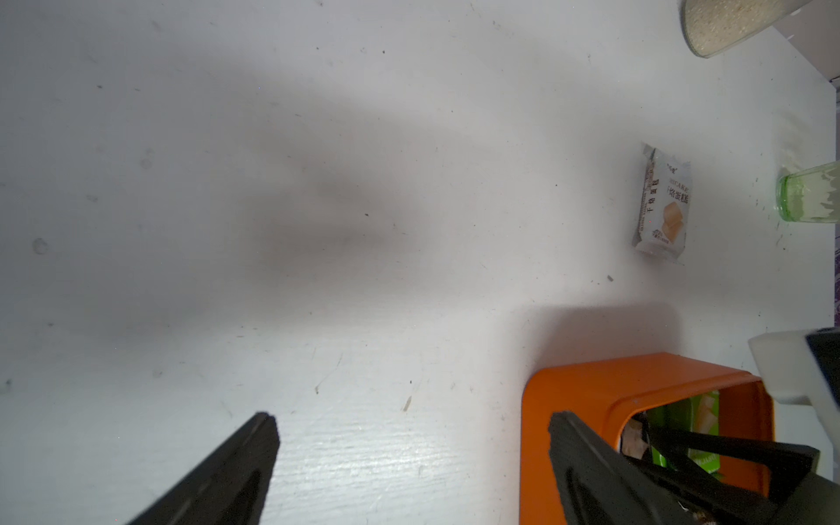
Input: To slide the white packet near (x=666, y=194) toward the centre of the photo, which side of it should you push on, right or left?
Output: right
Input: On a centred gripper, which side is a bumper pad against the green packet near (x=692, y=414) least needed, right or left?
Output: left
